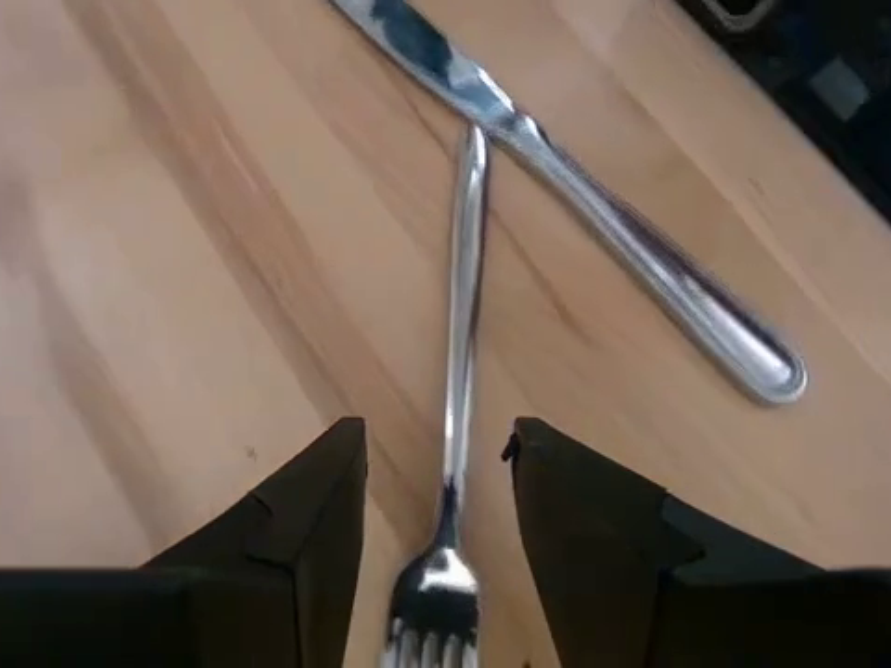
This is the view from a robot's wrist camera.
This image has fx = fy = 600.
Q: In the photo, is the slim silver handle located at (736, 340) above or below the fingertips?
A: Above.
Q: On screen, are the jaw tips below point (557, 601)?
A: No.
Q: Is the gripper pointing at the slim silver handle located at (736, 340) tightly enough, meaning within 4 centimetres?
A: No.
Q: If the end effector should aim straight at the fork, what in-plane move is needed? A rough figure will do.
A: 0 centimetres to the left, 5 centimetres down.
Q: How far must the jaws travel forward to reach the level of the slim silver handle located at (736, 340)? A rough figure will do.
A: 6 centimetres.
